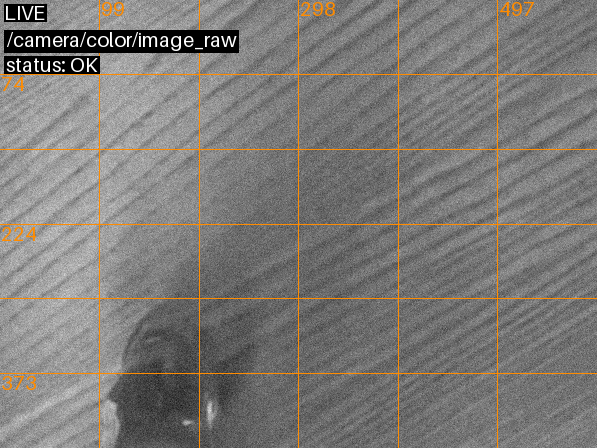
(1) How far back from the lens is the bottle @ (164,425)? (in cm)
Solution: 23.1
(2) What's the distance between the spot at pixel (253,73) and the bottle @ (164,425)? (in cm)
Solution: 20.8
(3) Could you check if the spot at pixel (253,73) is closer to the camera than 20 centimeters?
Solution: No.
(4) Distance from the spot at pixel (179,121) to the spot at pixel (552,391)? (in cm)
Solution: 22.3
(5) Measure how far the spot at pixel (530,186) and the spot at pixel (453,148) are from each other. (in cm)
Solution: 4.1
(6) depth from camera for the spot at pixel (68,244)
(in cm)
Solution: 37.9
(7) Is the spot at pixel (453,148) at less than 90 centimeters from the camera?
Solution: Yes.
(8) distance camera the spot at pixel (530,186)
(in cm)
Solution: 40.9
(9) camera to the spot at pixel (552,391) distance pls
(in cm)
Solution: 41.3
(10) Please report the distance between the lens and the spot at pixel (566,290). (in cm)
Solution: 41.3
